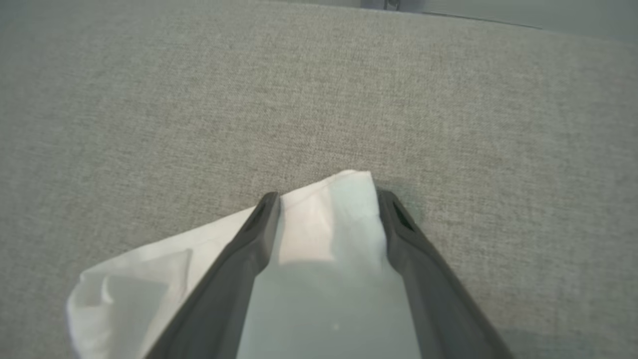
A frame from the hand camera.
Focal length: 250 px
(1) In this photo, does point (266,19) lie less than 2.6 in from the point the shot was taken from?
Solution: no
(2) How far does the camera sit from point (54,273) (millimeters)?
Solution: 109 mm
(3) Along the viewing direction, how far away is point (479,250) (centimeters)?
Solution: 9.9 cm
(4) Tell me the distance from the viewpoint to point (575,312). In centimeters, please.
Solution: 9.1 cm
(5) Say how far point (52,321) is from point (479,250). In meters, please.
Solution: 0.192 m
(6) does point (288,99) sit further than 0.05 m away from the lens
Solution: yes
